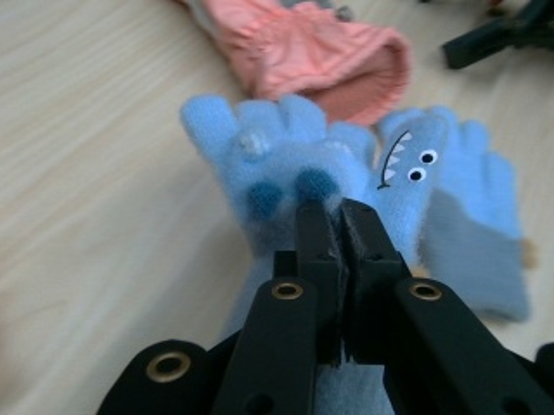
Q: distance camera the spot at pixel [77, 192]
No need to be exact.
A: Estimated at 19cm.
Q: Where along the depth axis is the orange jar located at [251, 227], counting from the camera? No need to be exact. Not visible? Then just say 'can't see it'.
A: can't see it
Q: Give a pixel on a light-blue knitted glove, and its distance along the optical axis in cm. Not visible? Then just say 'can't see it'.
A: [296, 173], 12cm
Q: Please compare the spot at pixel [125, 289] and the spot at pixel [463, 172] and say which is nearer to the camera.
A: The closer one is the spot at pixel [125, 289].
